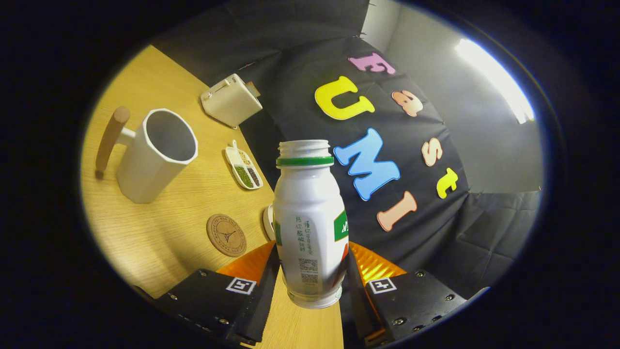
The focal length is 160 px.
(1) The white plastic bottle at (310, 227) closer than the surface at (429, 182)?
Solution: yes
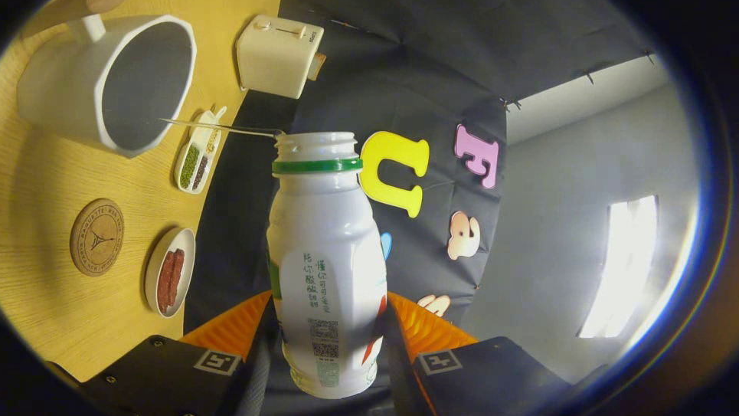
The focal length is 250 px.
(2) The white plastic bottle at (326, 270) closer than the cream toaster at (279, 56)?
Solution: yes
